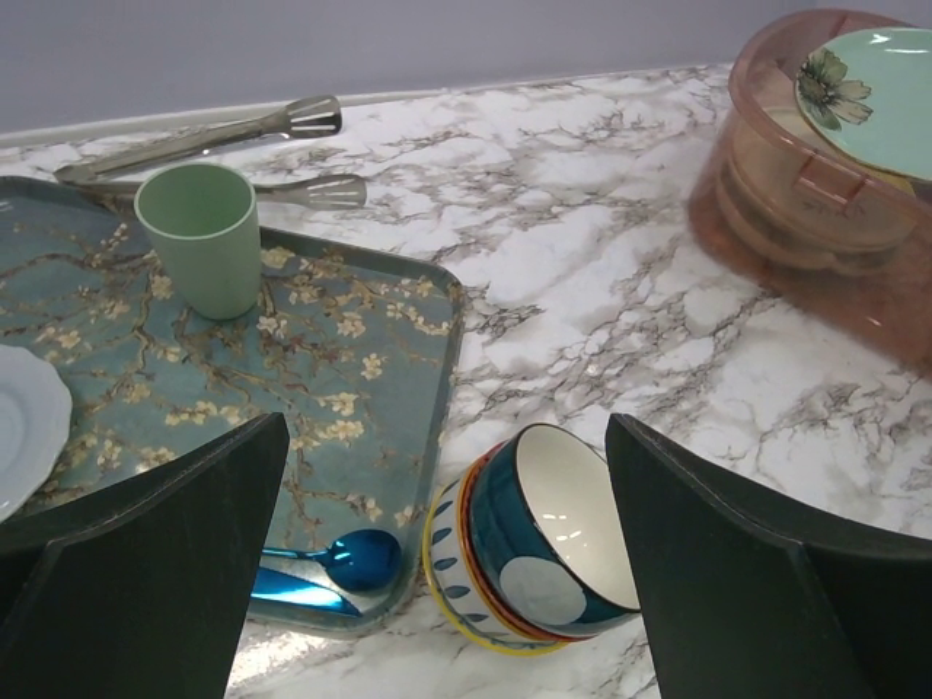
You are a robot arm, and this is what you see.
**Question:** Which side of the plate seen at 34,393 would you tap to send it away from the middle of the picture, right or left?
**Answer:** right

**Question:** As the camera sees it, are both 'the gripper isn't left of the shiny blue spoon seen at 360,561' and 'the shiny blue spoon seen at 360,561 isn't right of the gripper' true?
**Answer:** yes

